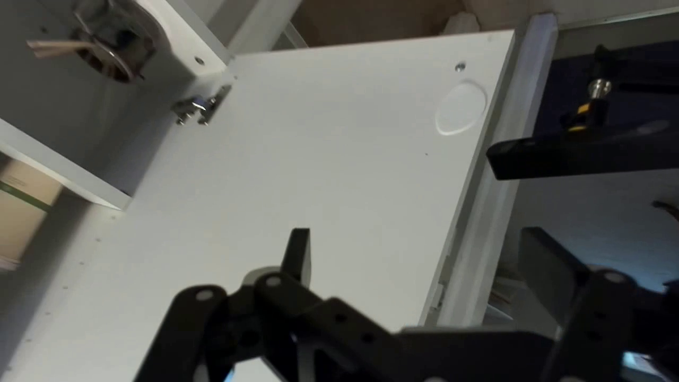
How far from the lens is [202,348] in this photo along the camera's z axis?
0.091 meters

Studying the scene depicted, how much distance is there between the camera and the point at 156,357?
0.282 ft

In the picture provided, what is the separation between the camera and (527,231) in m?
0.153

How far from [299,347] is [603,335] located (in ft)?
0.227

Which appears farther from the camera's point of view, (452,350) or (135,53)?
(135,53)

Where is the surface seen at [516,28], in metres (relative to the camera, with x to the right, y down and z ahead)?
(0.860, -0.811, 1.910)

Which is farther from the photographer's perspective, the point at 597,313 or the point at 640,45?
the point at 640,45

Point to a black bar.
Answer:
[583,151]

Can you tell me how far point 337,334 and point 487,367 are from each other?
33 millimetres

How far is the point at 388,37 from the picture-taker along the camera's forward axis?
2.349 meters

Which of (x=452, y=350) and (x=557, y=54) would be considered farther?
(x=557, y=54)

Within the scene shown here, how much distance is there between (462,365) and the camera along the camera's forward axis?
0.085 meters

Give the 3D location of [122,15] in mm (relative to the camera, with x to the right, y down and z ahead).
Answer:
(-307, -251, 547)

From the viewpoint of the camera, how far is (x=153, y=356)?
0.086m

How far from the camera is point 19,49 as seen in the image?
2.031 feet

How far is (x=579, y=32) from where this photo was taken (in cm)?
186.9

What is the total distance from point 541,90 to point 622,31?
561 mm

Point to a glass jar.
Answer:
(119, 39)

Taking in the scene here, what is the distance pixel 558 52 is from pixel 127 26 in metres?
2.021
